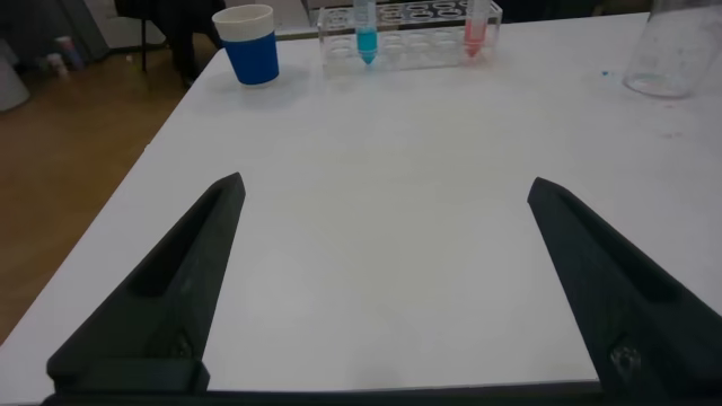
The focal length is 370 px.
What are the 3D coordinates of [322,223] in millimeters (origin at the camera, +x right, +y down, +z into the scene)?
(-27, 19, 307)

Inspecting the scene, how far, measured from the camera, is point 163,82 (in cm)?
231.1

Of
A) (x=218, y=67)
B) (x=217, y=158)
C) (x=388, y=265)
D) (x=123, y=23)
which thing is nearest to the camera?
(x=388, y=265)

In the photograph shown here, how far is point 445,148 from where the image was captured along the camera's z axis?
37.3 cm

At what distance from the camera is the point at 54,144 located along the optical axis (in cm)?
184.9

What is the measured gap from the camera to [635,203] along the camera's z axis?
0.30m

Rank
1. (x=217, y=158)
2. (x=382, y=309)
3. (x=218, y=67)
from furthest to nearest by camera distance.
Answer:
(x=218, y=67) → (x=217, y=158) → (x=382, y=309)

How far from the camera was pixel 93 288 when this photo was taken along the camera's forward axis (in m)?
0.28

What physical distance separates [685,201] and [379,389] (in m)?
0.29

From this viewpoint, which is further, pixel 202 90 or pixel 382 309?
pixel 202 90

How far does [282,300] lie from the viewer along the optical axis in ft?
0.84

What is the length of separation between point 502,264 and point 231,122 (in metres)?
0.34

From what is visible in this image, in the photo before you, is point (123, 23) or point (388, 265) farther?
point (123, 23)

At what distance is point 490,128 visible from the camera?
394 millimetres

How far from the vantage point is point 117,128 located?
75.99 inches

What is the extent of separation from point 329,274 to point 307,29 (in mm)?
1991

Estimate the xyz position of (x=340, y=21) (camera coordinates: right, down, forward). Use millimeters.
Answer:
(-20, -252, 509)

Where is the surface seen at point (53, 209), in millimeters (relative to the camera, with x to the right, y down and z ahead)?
(-1232, 31, 1475)

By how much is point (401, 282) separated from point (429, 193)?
0.10 metres

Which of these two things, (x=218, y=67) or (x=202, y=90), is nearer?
(x=202, y=90)

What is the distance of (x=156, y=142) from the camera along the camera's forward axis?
1.371 ft

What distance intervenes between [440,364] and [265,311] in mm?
119

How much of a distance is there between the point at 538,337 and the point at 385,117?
28.2 centimetres
